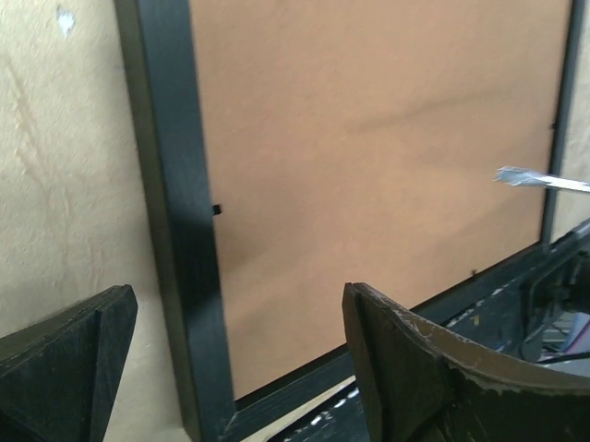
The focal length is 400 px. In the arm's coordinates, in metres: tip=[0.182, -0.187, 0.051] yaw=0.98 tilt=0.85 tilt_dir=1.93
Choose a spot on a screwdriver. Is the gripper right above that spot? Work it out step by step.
Screwdriver: at (514, 175)
Where the gripper would land: (218, 280)
Error right in the picture: about 0.109 m
Error up in the picture: about 0.043 m
Picture right, in the arm's axes = (cos(yaw), sin(yaw)) = (cos(0.98), sin(0.98)) = (0.557, 0.830)
Picture up, in the arm's axes = (-sin(yaw), cos(yaw)) = (-0.830, 0.557)
Move = error right * picture right + error up * picture up = 0.109 * (0.557, 0.830) + 0.043 * (-0.830, 0.557) = (0.025, 0.114) m
New position = tip + move = (0.182, -0.187) + (0.025, 0.114) = (0.207, -0.073) m
Length of the move = sqrt(0.025^2 + 0.114^2) = 0.117 m
Lined up (within 0.02 m)? 0.117 >= 0.02, so no
